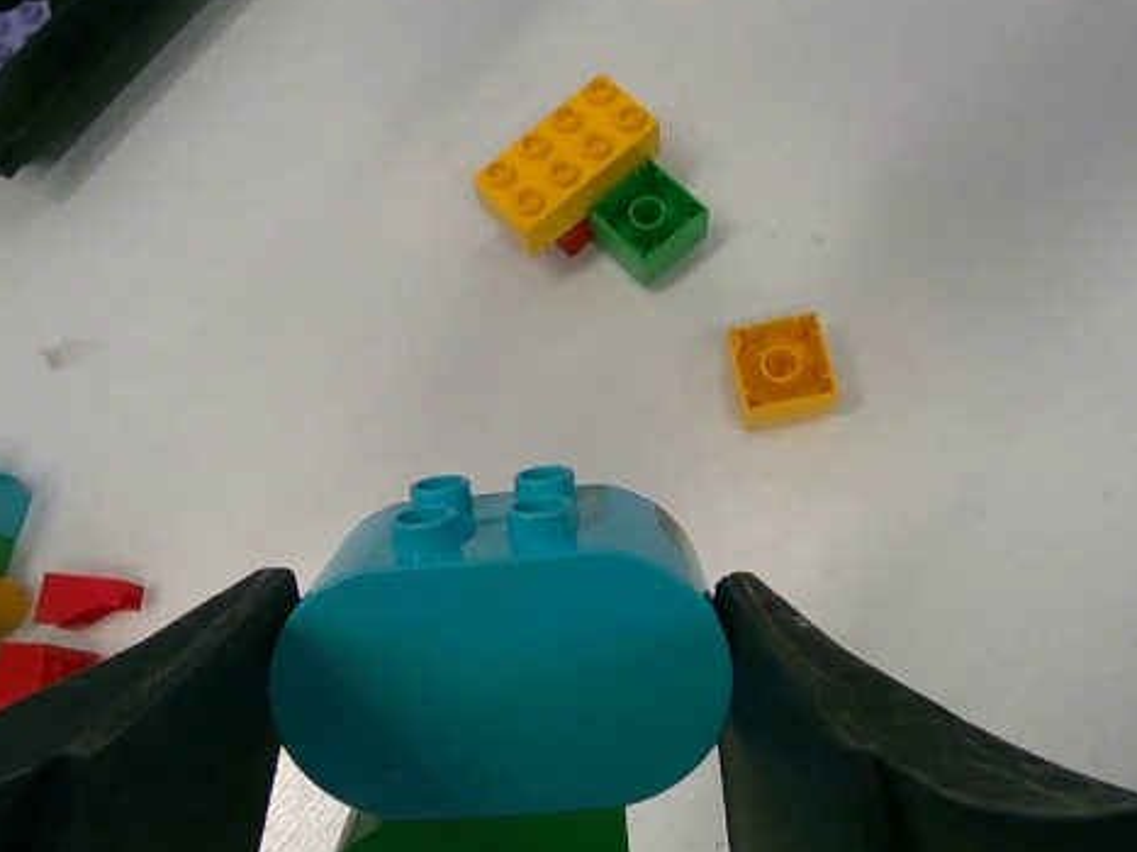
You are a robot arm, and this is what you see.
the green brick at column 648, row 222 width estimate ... 3.7 cm.
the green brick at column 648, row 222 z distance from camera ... 35.7 cm.
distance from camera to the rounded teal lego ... 12.3 cm.
